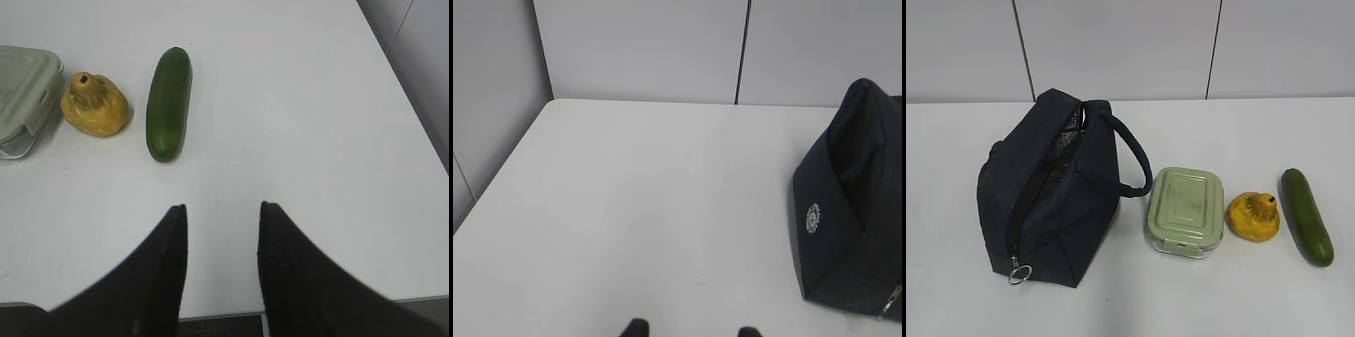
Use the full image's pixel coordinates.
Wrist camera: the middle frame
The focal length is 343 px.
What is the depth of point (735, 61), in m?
0.644
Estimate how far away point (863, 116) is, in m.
0.380
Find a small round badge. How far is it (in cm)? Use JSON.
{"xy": [812, 218], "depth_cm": 41.5}
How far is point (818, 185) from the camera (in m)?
0.422
